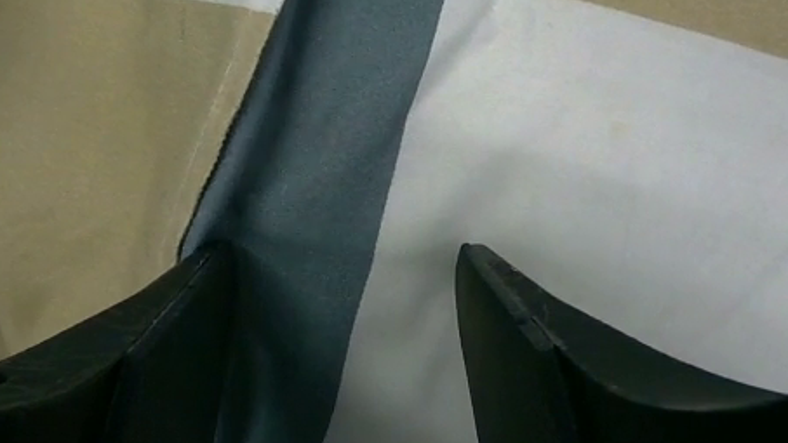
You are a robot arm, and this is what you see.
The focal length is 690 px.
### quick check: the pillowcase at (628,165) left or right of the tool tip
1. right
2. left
1

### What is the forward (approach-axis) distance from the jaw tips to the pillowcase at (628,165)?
0.007 meters

